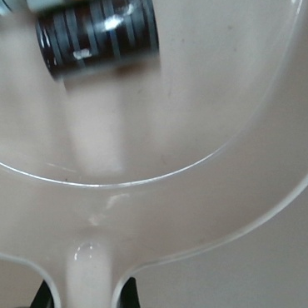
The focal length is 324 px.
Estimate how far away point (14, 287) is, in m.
0.453
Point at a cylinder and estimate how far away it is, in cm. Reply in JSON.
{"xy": [99, 33], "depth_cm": 15.4}
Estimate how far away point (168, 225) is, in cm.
15.6
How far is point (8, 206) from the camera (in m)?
0.161
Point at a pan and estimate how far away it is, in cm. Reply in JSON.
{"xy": [90, 141], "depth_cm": 17.6}
